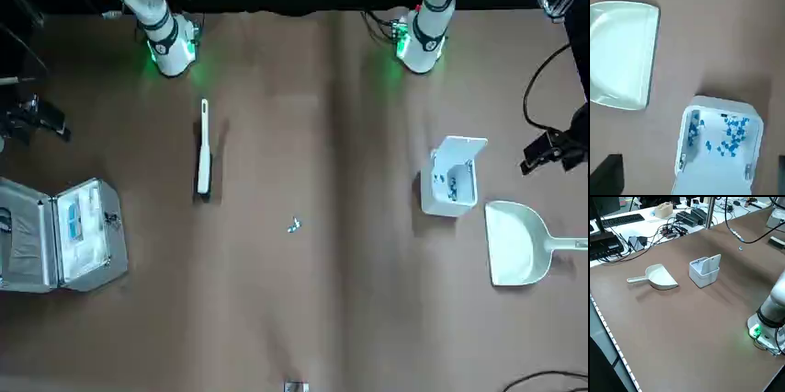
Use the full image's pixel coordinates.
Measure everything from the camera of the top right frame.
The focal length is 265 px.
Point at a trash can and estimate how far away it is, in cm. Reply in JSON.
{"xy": [719, 155], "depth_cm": 60.6}
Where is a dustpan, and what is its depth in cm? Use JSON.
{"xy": [616, 56], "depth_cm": 58.6}
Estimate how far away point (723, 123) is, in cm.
59.6
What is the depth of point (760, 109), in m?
0.596
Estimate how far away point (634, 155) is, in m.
0.613
